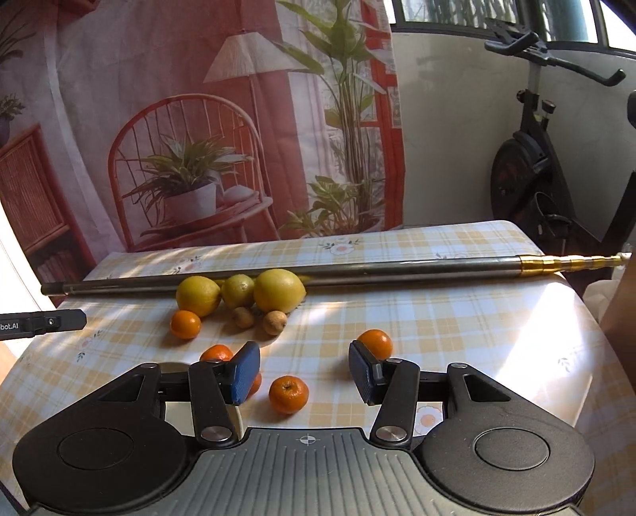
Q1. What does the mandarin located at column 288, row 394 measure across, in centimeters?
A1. 3.6 cm.

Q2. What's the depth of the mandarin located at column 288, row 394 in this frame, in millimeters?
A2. 243 mm.

